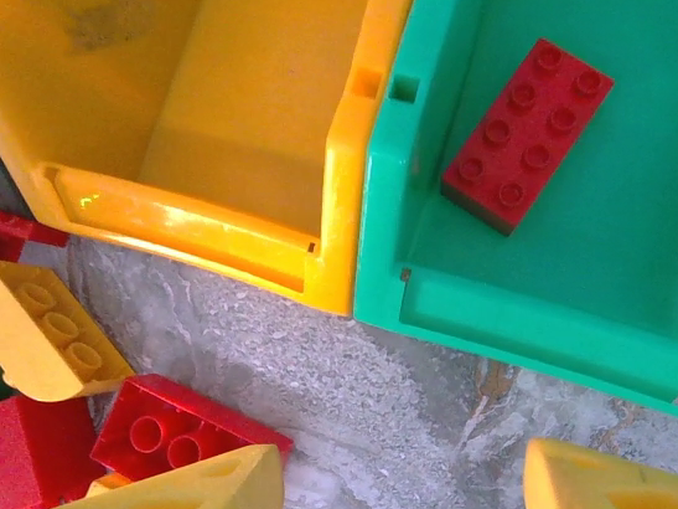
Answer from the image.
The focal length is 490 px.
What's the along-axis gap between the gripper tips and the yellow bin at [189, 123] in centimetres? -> 14.3
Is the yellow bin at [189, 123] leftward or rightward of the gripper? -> left
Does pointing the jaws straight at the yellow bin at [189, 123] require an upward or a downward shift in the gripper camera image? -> up
